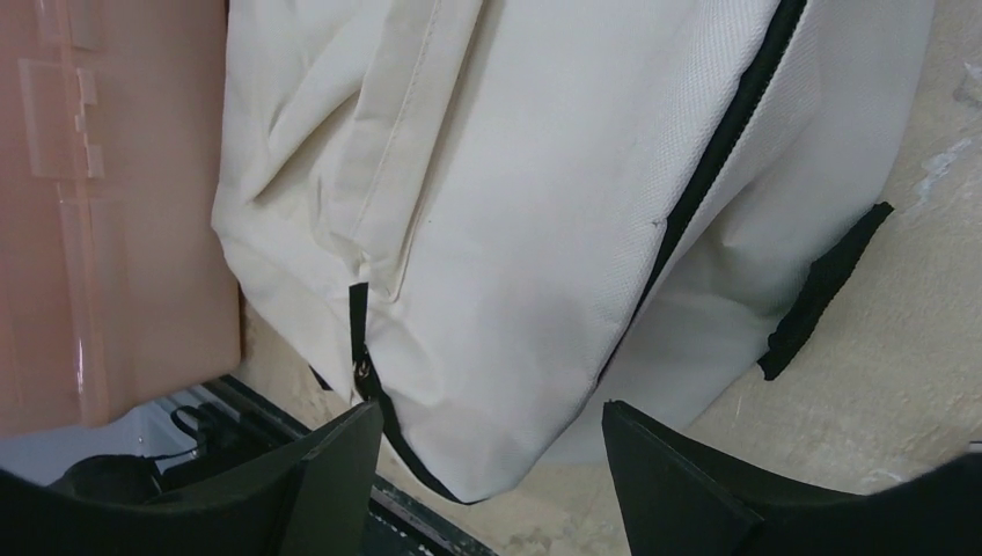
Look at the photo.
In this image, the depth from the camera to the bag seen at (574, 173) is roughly 19.2 centimetres.
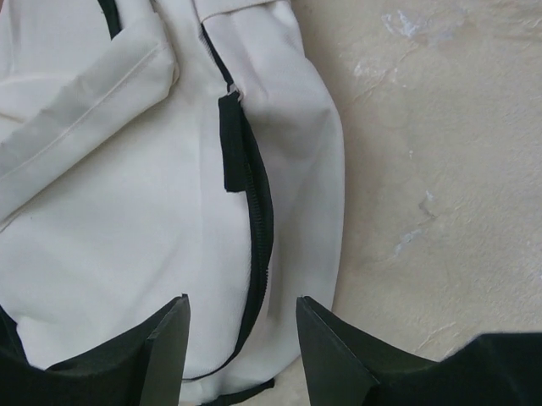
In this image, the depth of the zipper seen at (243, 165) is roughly 16.8 centimetres.
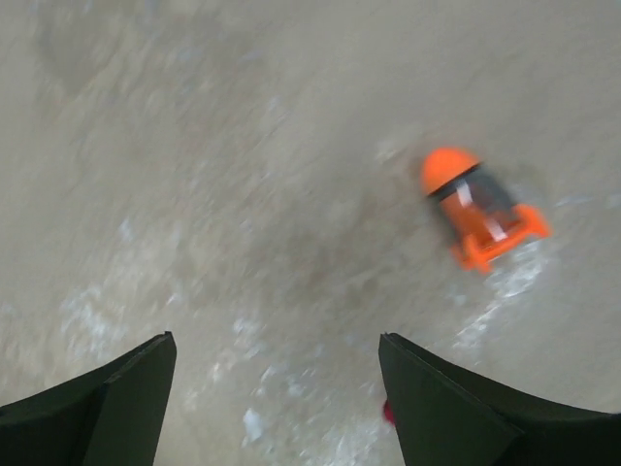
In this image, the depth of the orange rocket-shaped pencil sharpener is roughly 16.1 centimetres.
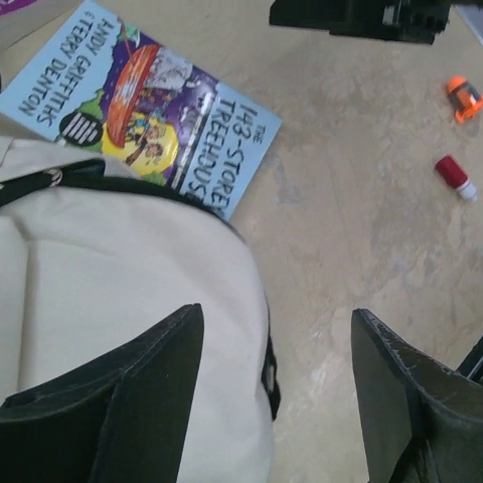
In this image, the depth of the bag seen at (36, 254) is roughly 29.0 centimetres.
